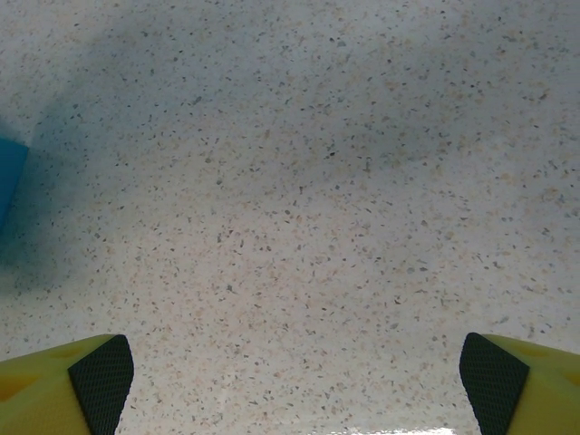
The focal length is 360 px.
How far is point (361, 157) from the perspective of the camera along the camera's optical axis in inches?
8.08

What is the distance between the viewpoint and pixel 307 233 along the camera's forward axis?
209 millimetres

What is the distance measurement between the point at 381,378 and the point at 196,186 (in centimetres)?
16.1

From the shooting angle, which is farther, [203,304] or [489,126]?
[203,304]

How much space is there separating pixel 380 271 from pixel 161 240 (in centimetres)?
14.3

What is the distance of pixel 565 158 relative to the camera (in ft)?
0.57

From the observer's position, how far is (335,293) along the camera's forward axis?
0.20m

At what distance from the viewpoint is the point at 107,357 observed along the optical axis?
0.272 ft

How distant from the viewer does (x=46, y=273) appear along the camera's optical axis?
0.26 meters

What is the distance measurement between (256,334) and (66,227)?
0.17 m

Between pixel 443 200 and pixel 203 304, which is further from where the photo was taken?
pixel 203 304

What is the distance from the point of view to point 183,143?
0.792 feet

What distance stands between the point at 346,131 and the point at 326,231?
2.36 inches

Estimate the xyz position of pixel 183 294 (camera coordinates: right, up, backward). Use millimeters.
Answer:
(-70, -47, -229)

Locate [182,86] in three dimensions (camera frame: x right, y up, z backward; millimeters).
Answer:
(-76, 94, -247)

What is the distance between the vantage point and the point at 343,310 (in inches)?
7.81

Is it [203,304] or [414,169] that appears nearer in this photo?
[414,169]
